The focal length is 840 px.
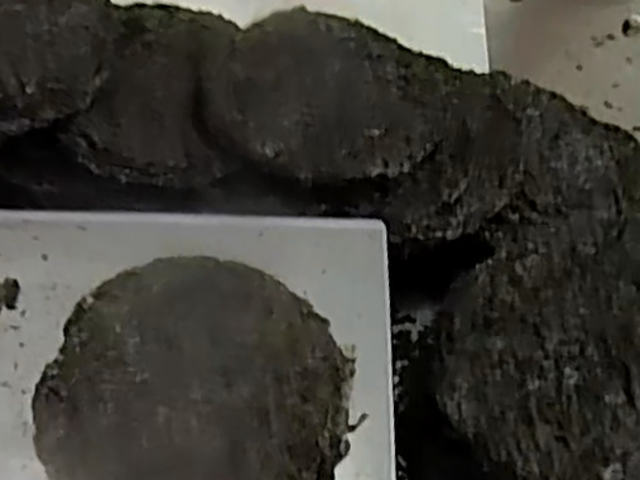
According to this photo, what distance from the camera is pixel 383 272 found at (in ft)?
2.00

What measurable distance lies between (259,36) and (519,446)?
401 millimetres

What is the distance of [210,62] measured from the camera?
69.6cm

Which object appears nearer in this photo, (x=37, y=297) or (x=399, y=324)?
(x=37, y=297)

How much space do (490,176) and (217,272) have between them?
0.867 feet

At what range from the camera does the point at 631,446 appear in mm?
617

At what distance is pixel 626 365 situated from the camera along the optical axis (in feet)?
2.11

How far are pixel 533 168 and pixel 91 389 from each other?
1.454ft

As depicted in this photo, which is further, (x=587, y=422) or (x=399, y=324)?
(x=399, y=324)

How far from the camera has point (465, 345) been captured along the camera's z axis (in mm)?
624

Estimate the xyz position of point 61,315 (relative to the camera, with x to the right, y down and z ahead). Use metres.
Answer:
(-0.181, 0.052, 0.579)

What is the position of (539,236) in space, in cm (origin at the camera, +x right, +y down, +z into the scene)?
(18.8, -0.3, 73.0)

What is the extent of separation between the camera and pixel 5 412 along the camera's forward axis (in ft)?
1.77

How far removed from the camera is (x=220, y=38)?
72.7 cm

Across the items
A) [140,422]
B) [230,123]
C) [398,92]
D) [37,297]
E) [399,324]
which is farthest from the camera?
[399,324]

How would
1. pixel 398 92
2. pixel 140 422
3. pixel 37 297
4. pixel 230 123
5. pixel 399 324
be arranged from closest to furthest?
pixel 140 422, pixel 37 297, pixel 230 123, pixel 398 92, pixel 399 324

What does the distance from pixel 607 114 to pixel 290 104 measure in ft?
1.41

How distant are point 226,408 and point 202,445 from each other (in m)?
0.03

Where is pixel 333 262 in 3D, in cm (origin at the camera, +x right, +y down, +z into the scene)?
(1.0, 1.6, 61.1)

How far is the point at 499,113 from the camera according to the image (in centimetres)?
75.6

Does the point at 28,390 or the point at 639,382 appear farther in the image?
the point at 639,382

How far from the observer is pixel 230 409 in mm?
535

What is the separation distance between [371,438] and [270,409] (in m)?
0.07
